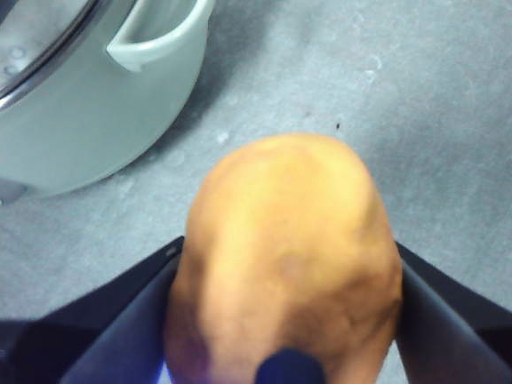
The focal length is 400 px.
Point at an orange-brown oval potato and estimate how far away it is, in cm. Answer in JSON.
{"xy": [291, 261], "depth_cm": 8.2}
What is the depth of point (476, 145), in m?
0.286
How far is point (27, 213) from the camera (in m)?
0.301
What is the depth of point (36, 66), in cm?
17.2
